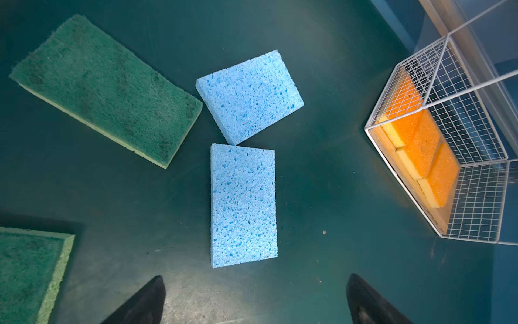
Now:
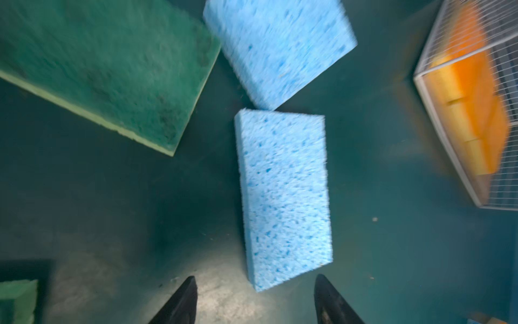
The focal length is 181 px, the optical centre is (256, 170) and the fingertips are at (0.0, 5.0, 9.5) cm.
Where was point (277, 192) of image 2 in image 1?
[234, 199]
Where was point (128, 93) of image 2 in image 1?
[143, 132]
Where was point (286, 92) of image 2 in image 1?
[246, 133]
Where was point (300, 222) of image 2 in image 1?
[251, 223]
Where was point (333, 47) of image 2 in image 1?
[284, 106]
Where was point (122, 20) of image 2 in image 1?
[145, 94]
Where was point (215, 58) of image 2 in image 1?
[198, 113]
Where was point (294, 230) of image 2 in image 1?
[246, 228]
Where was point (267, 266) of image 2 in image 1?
[223, 250]
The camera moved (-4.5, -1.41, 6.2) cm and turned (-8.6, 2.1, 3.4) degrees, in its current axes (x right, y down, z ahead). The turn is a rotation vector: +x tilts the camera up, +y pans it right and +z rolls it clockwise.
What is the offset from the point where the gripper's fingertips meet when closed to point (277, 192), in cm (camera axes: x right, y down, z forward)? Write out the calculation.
In image 1: (234, 199)
Lens distortion: small
With the camera's turn undone = (234, 199) rotated by (8.6, -2.1, -3.4) degrees = (229, 173)
Disparity in x = 229 - 277 = -48 px
Pixels from centre = 229 - 256 = -27 px
Depth = (focal length * move right - pixels from centre * move ahead) / disparity = (181 * (-4.5) - (-27) * 6.2) / (-48) = (-814.5 - (-167.4)) / (-48) = -647.1 / (-48) = 13.5 cm
Right of the camera = (x - centre x) * depth / focal length = (277 - 256) * 13.5 / 181 = 1.6 cm
Down from the camera = (y - centre y) * depth / focal length = (192 - 170) * 13.5 / 181 = 1.6 cm
Offset = (right, down, depth) - fingertips = (1.6, 1.6, 13.5) - (0.0, 5.0, 9.5) = (1.6, -3.4, 4.0) cm
Between the fingers? no
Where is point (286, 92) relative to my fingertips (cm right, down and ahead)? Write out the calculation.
In image 1: (246, 133)
Lens distortion: small
With the camera's turn undone = (246, 133) rotated by (8.6, -2.1, -3.4) degrees = (236, 104)
Disparity in x = 236 - 286 = -50 px
Pixels from centre = 236 - 256 = -20 px
Depth = (focal length * move right - pixels from centre * move ahead) / disparity = (181 * (-4.5) - (-20) * 6.2) / (-50) = (-814.5 - (-124)) / (-50) = -690.5 / (-50) = 13.8 cm
Right of the camera ≈ 2.3 cm
Down from the camera ≈ -5.6 cm
Offset = (right, down, depth) - fingertips = (2.3, -5.6, 13.8) - (0.0, 5.0, 9.5) = (2.3, -10.6, 4.3) cm
Between the fingers? no
